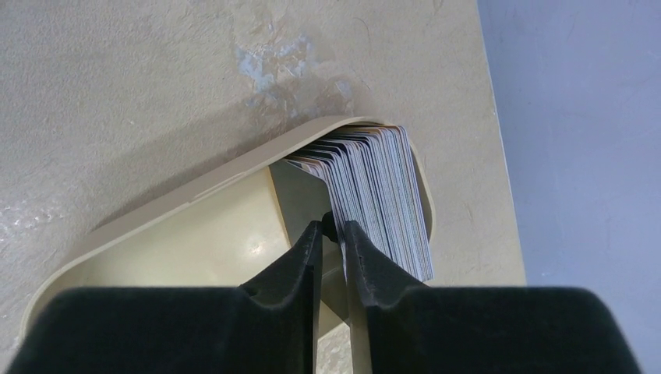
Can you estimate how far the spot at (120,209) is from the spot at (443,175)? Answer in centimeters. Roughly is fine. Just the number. 20
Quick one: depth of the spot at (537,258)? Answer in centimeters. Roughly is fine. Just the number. 35
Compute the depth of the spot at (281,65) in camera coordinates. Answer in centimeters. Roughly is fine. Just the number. 18
